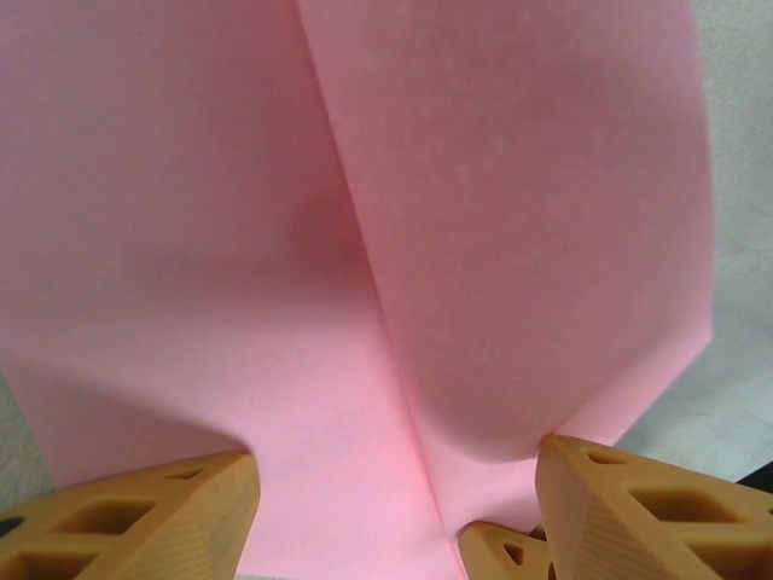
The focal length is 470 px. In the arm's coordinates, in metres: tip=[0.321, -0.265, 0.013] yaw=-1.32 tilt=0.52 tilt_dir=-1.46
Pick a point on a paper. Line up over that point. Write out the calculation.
Paper: pixel (362, 242)
Going straight down, the gripper lands at: (374, 442)
Offset right in the image ≈ -0.002 m
Offset up in the image ≈ 0.046 m
Image right, in the arm's axes = (cos(yaw), sin(yaw)) = (cos(-1.32), sin(-1.32)) = (0.248, -0.969)
Image up, in the arm's axes = (-sin(yaw), cos(yaw)) = (0.969, 0.248)
Move = offset right · image right + offset up · image up = -0.002 · (0.248, -0.969) + 0.046 · (0.969, 0.248) = (0.044, 0.013) m
Target = tip + move = (0.321, -0.265) + (0.044, 0.013) = (0.365, -0.252) m
Length of the move = √(0.044² + 0.013²) = 0.046 m
Lined up already (within 0.02 m)? 0.046 ≥ 0.02, so no
